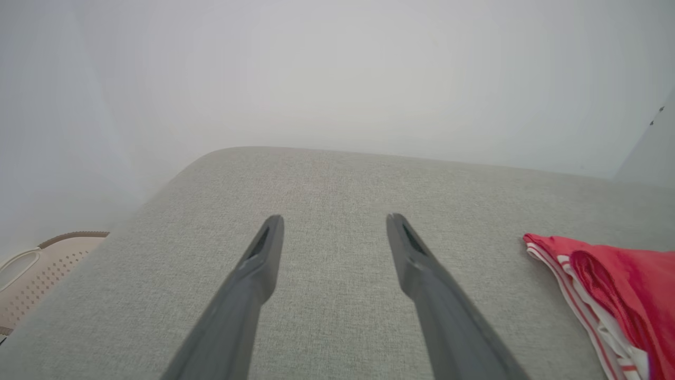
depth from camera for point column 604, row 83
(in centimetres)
55.5 centimetres, roughly.
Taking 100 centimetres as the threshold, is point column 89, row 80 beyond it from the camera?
No.
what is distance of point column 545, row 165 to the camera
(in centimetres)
The camera is 66.6 centimetres from point column 545, row 165.
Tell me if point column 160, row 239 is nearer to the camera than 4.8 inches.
No.
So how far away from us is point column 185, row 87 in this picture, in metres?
Estimated at 0.650 metres.
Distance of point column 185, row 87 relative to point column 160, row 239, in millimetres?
Estimated: 504 millimetres.
